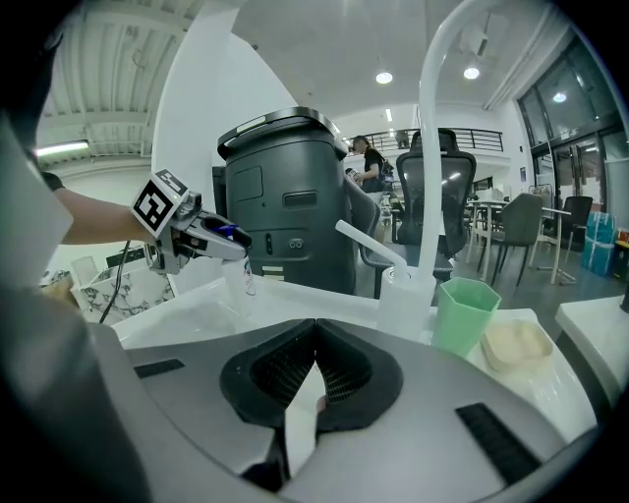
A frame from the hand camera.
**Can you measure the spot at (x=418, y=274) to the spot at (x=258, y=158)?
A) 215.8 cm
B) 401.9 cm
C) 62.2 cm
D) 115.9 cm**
C

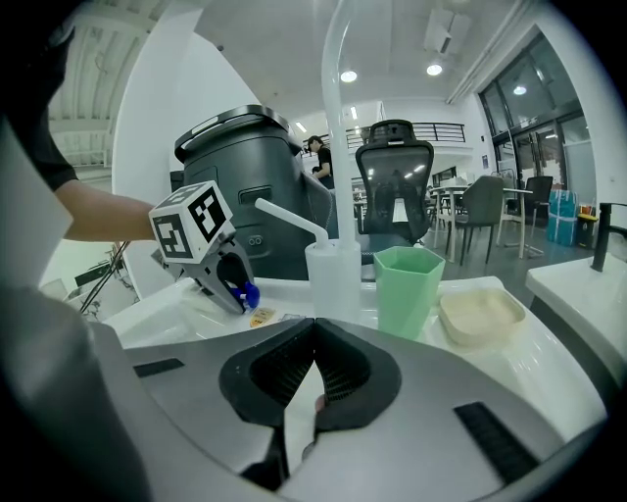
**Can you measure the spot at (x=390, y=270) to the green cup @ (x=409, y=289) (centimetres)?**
2.4 cm

